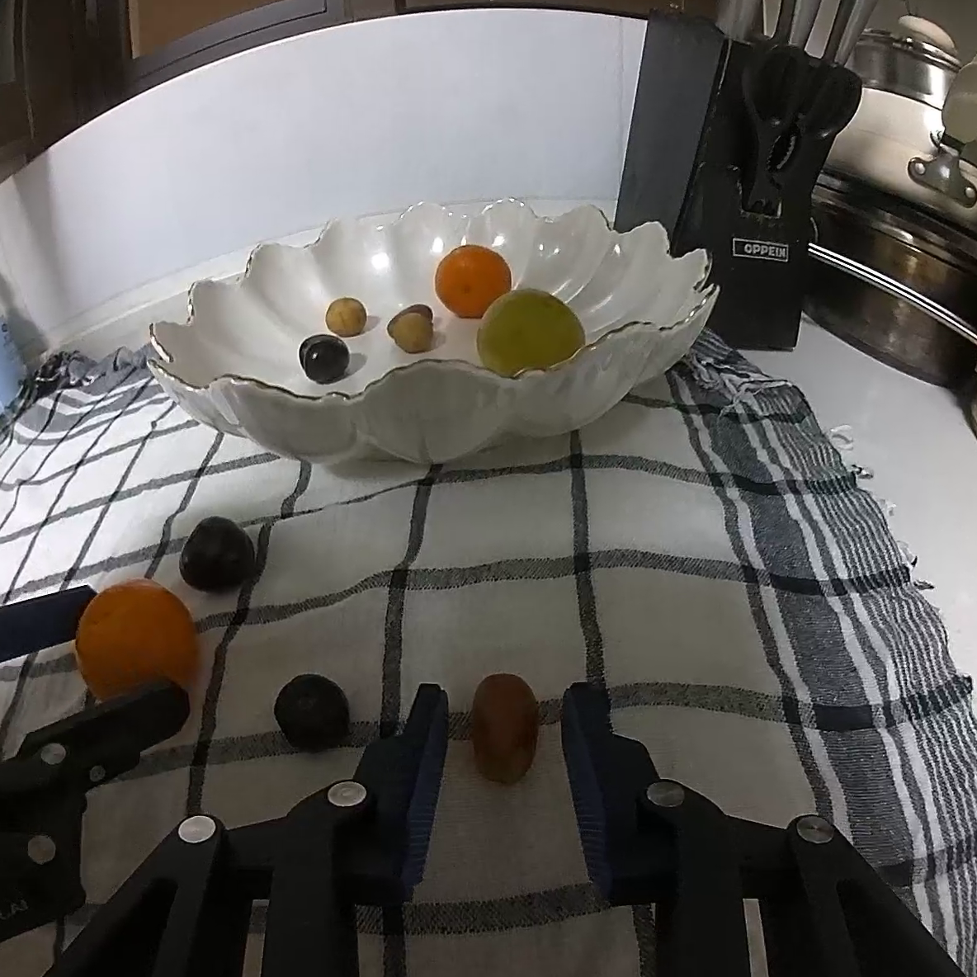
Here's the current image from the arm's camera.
width of the small brown fruit at (503, 724) in scene	1.7 cm.
distance from camera to the green fruit at (530, 329)	20.0 cm.
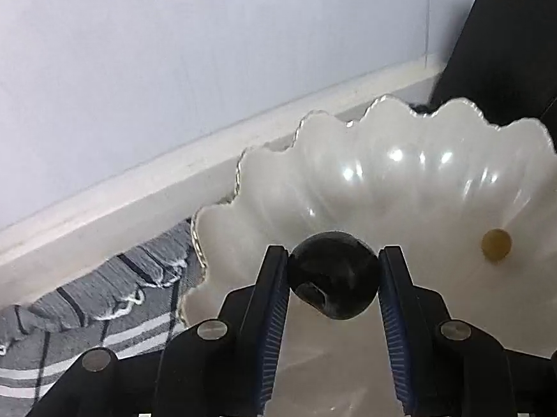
width of the dark fruit at (332, 271) in scene	2.8 cm.
distance from camera to the dark fruit at (332, 271)	11.2 cm.
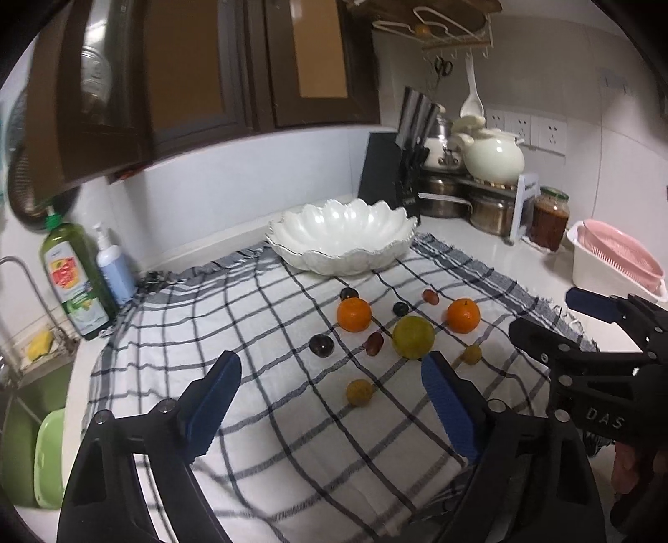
distance from camera to the orange at (353, 313)	31.2 cm.
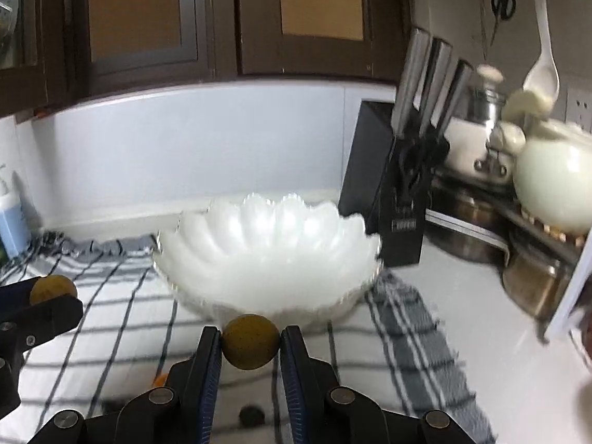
distance from camera to the white scalloped bowl	45.6 cm.
